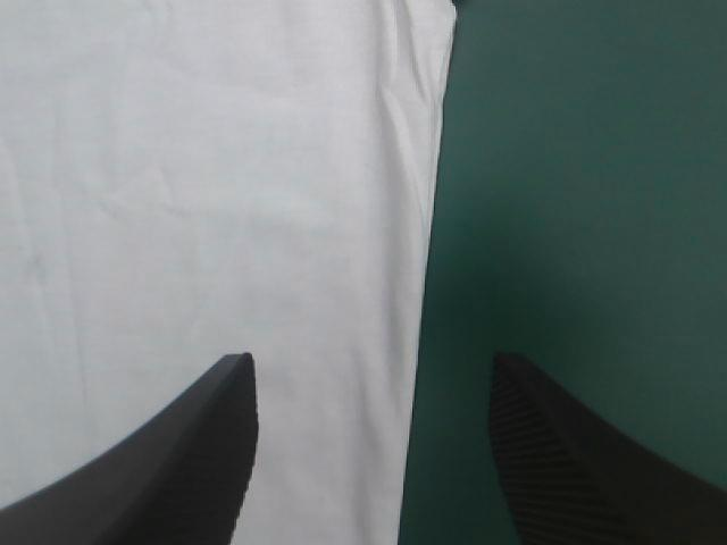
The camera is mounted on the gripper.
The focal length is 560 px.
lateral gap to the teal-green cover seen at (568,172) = Right by 70 mm.
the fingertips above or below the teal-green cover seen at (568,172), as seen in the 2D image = Below.
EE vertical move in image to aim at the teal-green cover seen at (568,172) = Up.
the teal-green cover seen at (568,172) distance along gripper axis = 89 mm.
